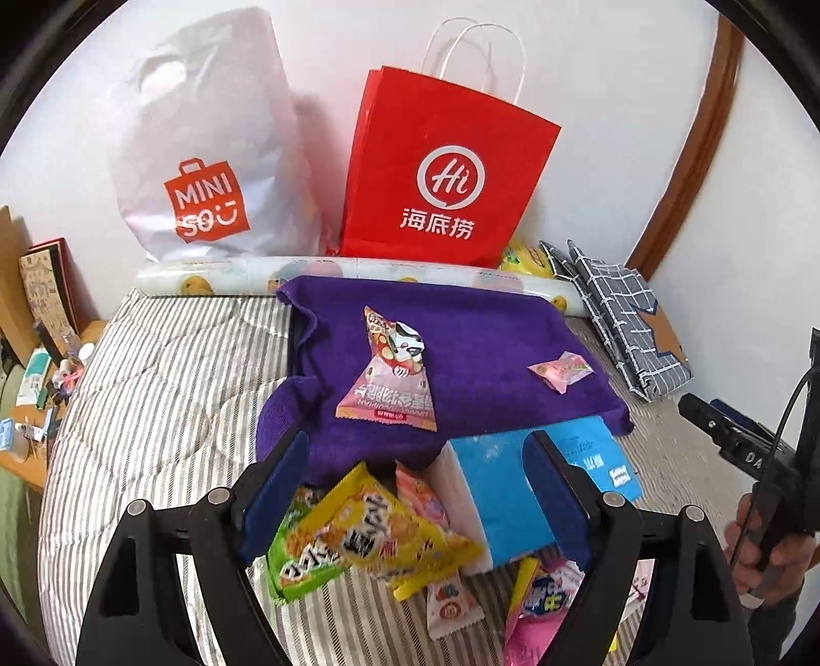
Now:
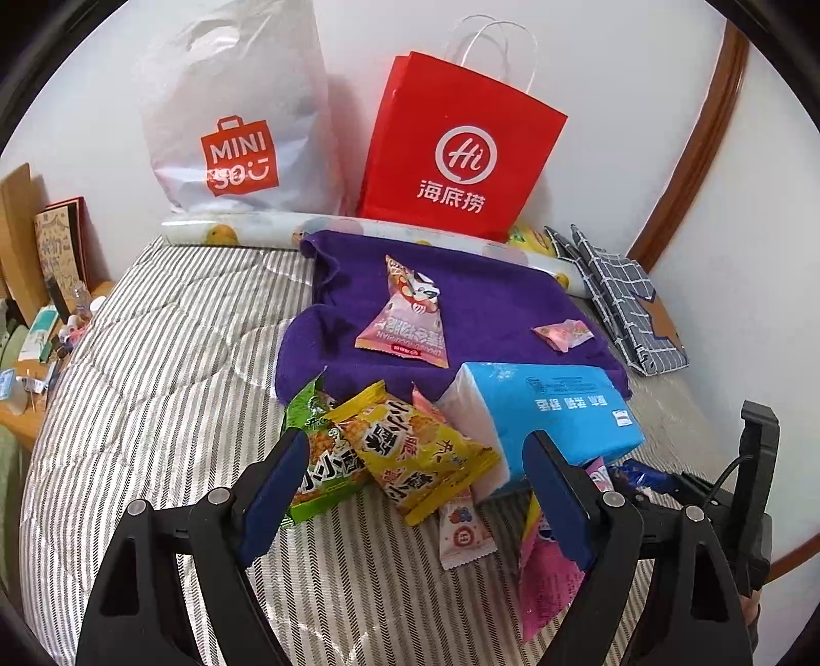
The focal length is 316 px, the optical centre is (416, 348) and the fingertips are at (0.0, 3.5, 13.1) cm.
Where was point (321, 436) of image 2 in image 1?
[302, 532]
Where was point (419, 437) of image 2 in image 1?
[398, 539]
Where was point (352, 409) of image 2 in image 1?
[330, 507]
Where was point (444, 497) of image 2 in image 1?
[429, 579]
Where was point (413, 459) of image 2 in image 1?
[392, 558]
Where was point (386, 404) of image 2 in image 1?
[364, 501]
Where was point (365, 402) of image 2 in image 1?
[343, 498]
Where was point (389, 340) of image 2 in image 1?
[371, 407]
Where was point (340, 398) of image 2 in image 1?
[320, 488]
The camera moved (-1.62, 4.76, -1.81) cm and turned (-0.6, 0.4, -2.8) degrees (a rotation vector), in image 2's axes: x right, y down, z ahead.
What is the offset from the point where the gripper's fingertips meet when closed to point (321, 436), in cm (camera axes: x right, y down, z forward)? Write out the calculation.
Match in image 1: (302, 532)
Lens distortion: too large to triangulate
Depth ≈ 15.9 cm
Right of the camera ≈ -5.1 cm
Down from the camera ≈ 4.7 cm
Offset = (right, down, depth) - fingertips = (-5.1, 4.7, 15.9) - (0.0, 3.5, 13.1) = (-5.1, 1.2, 2.8) cm
Would closing now pinch that exact spot? no
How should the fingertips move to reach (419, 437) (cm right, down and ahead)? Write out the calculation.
Match in image 1: (398, 539)
Lens distortion: too large to triangulate
Depth ≈ 15.5 cm
Right of the camera = (x - centre x) · depth / focal length = (419 - 416) · 15.5 / 316 = 0.1 cm
Down from the camera = (y - centre y) · depth / focal length = (437 - 348) · 15.5 / 316 = 4.4 cm
Offset = (right, down, depth) - fingertips = (0.1, 4.4, 15.5) - (0.0, 3.5, 13.1) = (0.1, 0.9, 2.4) cm
Would closing now pinch that exact spot? no
